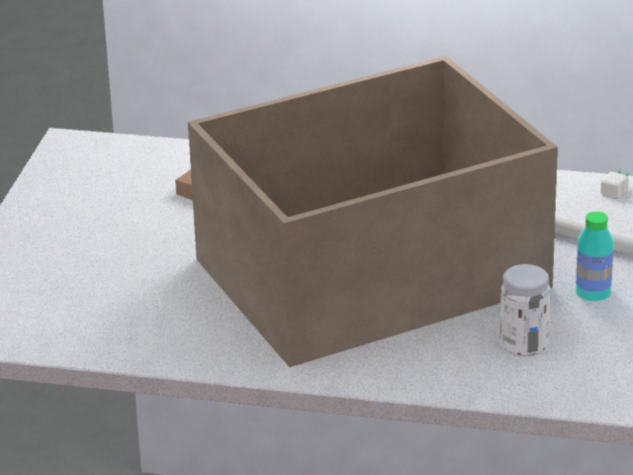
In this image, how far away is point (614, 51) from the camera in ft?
11.853

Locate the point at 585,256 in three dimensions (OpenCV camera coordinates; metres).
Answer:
(0.359, 0.026, 3.019)

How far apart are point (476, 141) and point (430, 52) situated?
0.553 metres

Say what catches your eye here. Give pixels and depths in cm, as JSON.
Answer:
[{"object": "charger", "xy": [614, 184], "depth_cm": 326.3}, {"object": "bottle", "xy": [594, 258], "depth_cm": 301.4}]

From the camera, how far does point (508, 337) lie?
115.42 inches

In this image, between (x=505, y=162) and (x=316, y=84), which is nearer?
(x=505, y=162)

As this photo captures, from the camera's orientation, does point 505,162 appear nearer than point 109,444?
Yes

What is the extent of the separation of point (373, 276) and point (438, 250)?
0.319ft

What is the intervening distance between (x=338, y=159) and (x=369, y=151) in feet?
0.160

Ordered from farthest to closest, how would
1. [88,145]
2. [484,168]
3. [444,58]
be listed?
[88,145] > [444,58] > [484,168]

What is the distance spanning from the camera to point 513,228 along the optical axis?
299.7 centimetres

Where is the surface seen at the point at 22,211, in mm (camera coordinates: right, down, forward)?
(-429, -38, 3288)

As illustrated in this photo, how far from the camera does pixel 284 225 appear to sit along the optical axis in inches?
111.04

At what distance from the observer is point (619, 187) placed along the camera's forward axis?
10.701 ft

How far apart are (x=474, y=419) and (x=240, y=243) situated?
1.292ft

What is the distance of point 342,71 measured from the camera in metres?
3.735

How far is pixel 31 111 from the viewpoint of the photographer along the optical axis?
5514 mm

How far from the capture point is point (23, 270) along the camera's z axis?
10.337 feet
